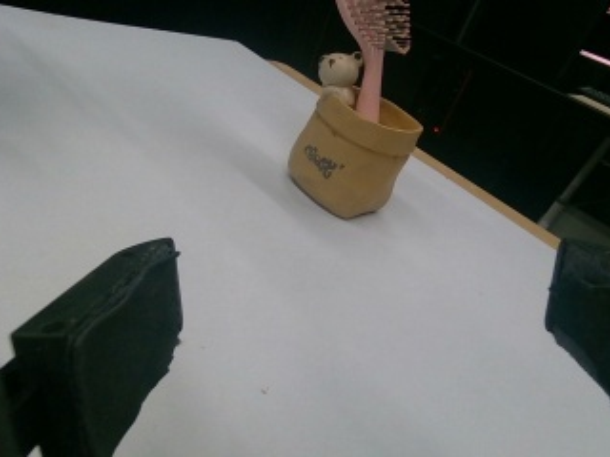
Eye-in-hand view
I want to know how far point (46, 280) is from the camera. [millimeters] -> 187
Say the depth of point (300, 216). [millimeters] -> 295
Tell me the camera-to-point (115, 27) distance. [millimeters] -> 493
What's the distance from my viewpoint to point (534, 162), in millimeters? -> 1546
